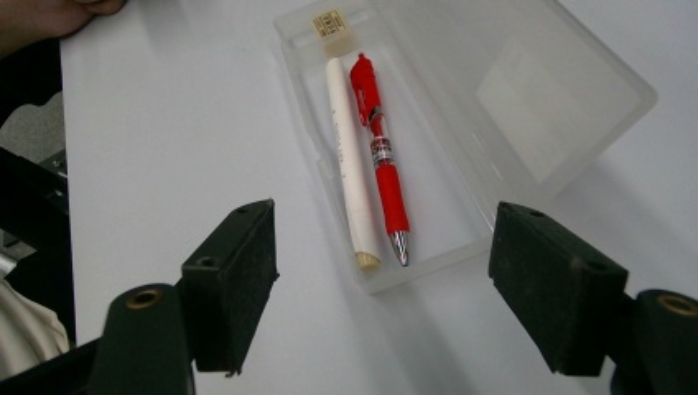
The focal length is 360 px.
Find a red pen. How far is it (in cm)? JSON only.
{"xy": [362, 74], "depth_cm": 22.6}
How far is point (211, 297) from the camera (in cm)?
6.8
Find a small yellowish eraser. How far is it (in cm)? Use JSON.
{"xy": [333, 28], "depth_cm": 25.1}
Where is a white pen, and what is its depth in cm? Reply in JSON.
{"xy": [354, 185], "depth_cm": 18.9}
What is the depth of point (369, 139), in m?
0.213
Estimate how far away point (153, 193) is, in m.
0.237
